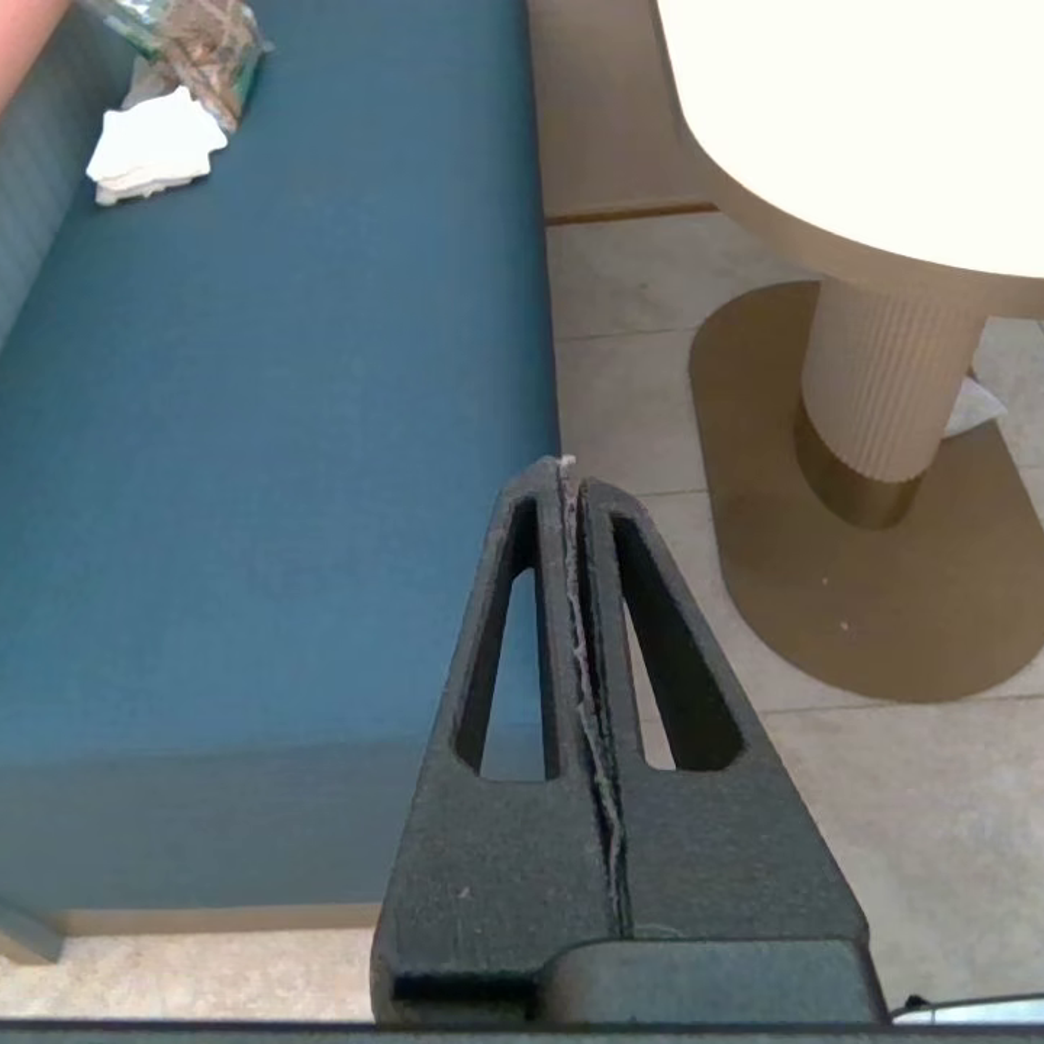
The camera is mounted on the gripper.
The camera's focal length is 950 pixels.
300 mm wide hole, the table pedestal near 889,567 pass or not
No
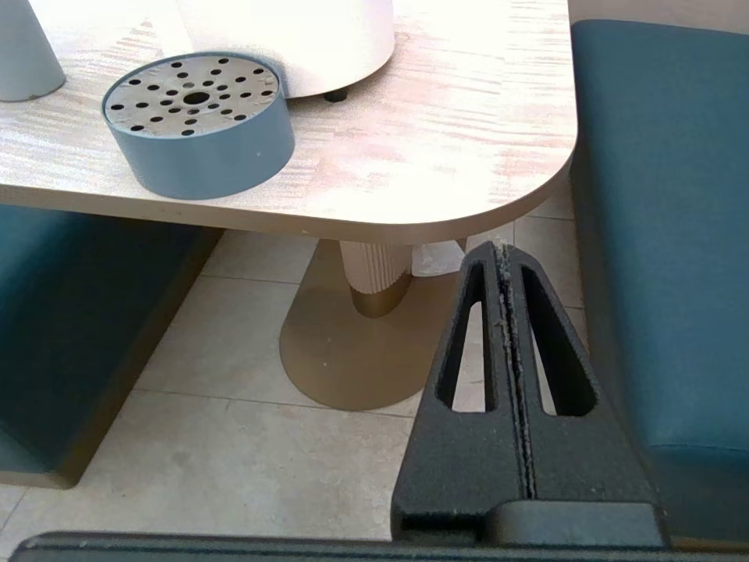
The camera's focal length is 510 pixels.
60 mm wide hole, the round blue-grey drip tray near 195,110 pass or not
No
